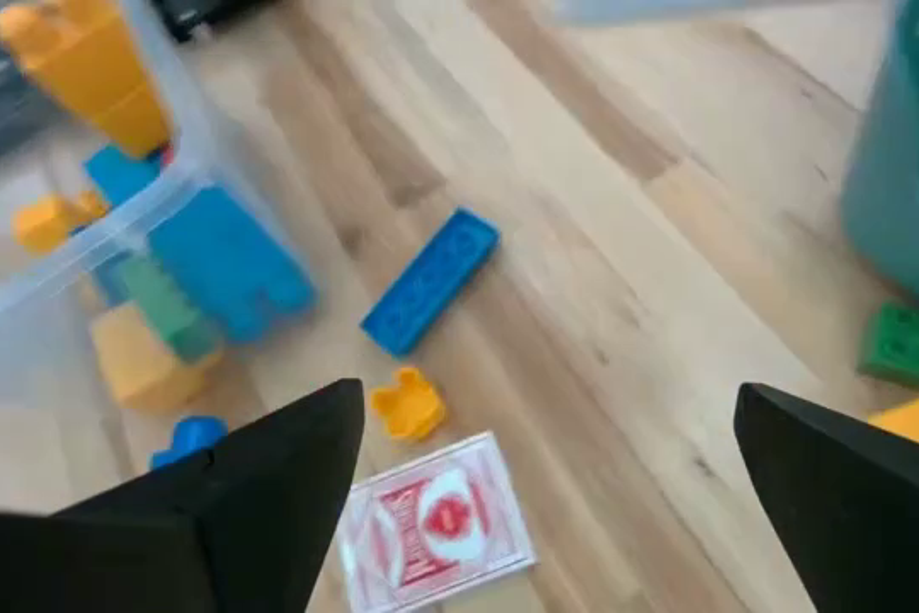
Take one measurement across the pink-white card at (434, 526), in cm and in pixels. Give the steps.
True size ≈ 9.0 cm
Edge pixels: (343, 562), (513, 496)
Apparent size = √((513 - 343)² + (562 - 496)²) = 182 px
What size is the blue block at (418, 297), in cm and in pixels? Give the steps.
True size ≈ 9.6 cm
Edge pixels: (380, 343), (482, 220)
Apparent size = √((482 - 380)² + (343 - 220)²) = 160 px
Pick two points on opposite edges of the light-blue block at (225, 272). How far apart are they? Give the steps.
True size ≈ 5.7 cm
Edge pixels: (191, 301), (269, 237)
Apparent size = √((269 - 191)² + (301 - 237)²) = 101 px
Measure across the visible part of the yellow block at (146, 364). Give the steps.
True size ≈ 7.0 cm
Edge pixels: (92, 334), (197, 392)
Apparent size = √((197 - 92)² + (392 - 334)²) = 120 px
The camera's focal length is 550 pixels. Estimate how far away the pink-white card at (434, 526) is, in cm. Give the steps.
Depth = focal length · true size / apparent size = 550 · 9.0 / 182 = 27.2 cm
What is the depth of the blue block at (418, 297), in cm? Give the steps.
Depth = focal length · true size / apparent size = 550 · 9.6 / 160 = 33.0 cm
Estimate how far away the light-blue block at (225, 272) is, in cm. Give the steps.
Depth = focal length · true size / apparent size = 550 · 5.7 / 101 = 31.0 cm
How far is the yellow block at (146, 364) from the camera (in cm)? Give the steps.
Depth = focal length · true size / apparent size = 550 · 7.0 / 120 = 32.1 cm
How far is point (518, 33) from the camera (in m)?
0.41
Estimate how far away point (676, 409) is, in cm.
28.5
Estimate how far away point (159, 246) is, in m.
0.32
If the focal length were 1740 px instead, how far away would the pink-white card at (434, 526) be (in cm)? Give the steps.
Depth = focal length · true size / apparent size = 1740 · 9.0 / 182 = 86.0 cm
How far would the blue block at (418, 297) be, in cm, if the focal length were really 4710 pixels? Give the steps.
Depth = focal length · true size / apparent size = 4710 · 9.6 / 160 = 282.6 cm
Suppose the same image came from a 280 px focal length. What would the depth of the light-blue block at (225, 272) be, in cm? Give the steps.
Depth = focal length · true size / apparent size = 280 · 5.7 / 101 = 15.8 cm
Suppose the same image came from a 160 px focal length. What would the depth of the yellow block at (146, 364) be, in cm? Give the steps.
Depth = focal length · true size / apparent size = 160 · 7.0 / 120 = 9.3 cm
